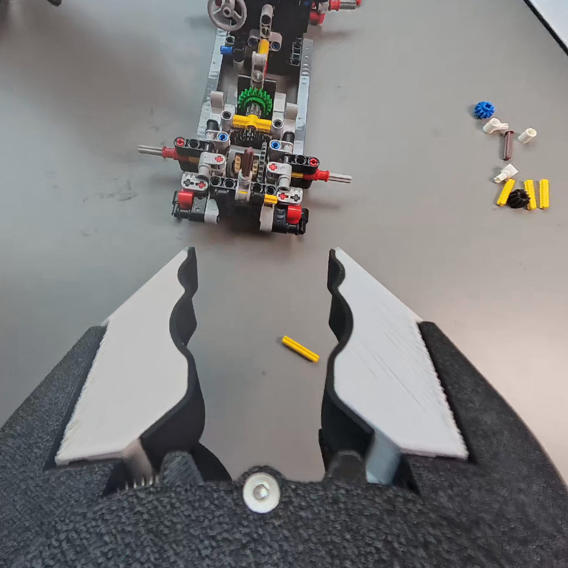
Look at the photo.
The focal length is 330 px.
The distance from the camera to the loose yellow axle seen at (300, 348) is 7.5in.
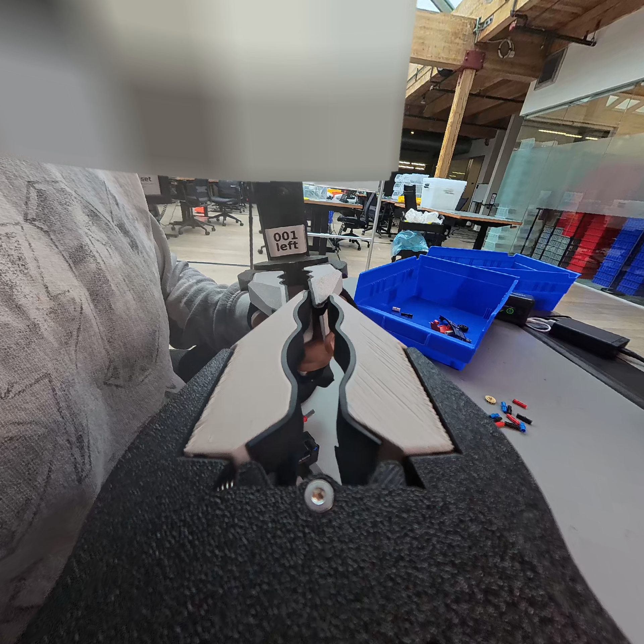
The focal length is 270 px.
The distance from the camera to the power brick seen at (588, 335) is 20.3in.
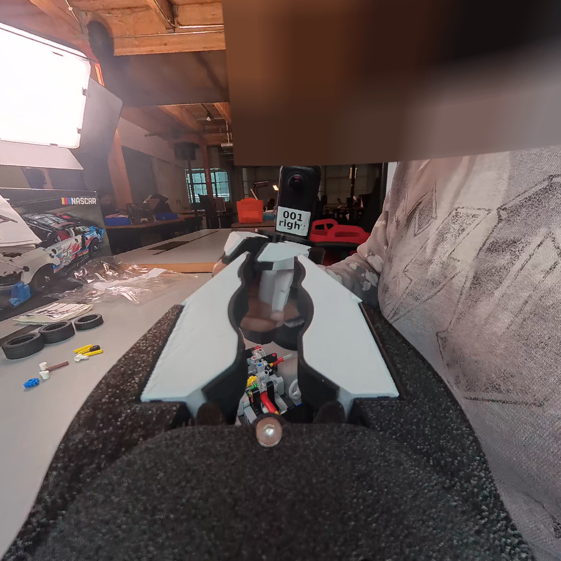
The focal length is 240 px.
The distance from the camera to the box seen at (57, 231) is 22.8in.
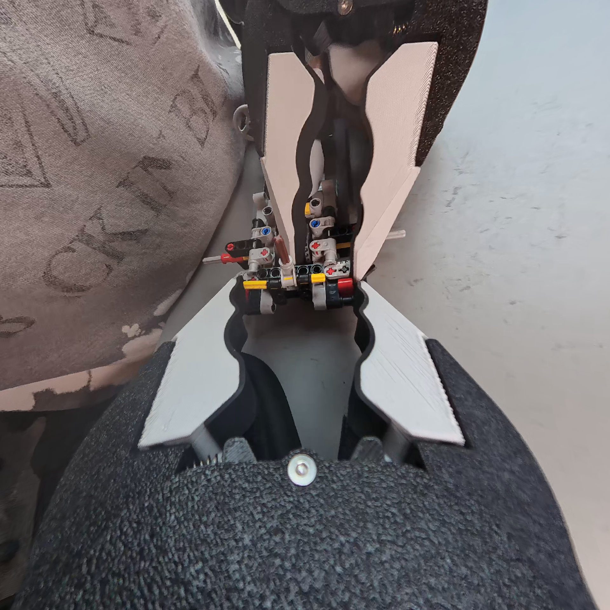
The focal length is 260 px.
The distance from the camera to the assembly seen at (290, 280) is 5.5in.
